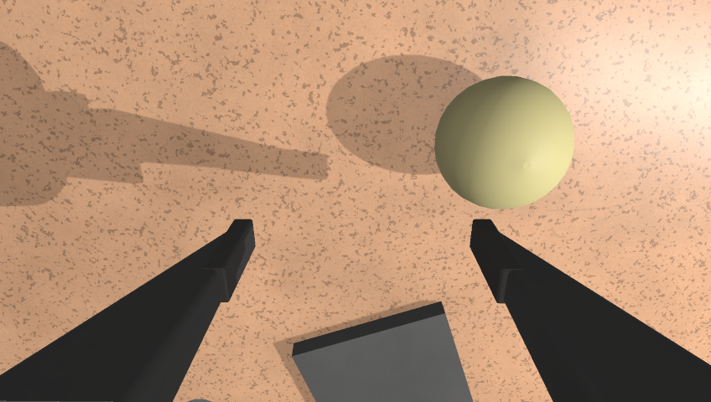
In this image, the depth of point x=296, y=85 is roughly 148 millimetres.
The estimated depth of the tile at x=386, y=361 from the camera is 191 millimetres.
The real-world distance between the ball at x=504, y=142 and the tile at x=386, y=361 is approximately 121 millimetres.
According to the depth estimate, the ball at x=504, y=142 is 115 millimetres from the camera.
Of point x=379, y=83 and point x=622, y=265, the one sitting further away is point x=622, y=265.
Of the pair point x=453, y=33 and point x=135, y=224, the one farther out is point x=135, y=224.
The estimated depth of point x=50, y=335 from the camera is 191 millimetres.
